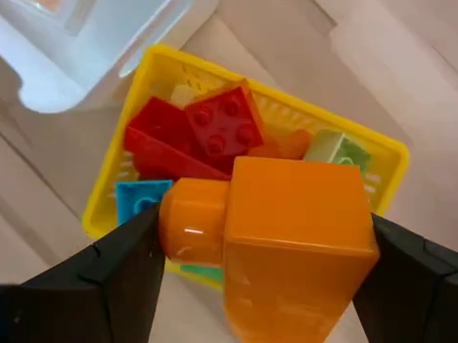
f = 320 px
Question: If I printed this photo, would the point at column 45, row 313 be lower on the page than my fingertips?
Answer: Yes.

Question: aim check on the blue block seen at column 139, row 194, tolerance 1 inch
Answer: no

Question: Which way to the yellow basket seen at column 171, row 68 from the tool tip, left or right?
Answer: My answer: left.

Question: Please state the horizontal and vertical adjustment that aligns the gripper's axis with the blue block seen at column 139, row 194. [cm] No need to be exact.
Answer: The sideways and vertical offset from the gripper's axis to the blue block seen at column 139, row 194 is 6 centimetres to the left and 2 centimetres down.

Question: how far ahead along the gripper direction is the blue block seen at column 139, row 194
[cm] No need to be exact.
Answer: Approx. 6 centimetres.

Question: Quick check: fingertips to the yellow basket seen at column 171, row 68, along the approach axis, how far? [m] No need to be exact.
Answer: That'd be 0.09 metres.

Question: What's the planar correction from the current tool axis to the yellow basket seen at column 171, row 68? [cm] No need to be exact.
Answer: Shift 4 centimetres to the left and 4 centimetres up.

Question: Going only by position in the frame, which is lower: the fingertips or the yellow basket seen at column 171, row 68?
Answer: In the frame, the fingertips appear lower than the yellow basket seen at column 171, row 68.

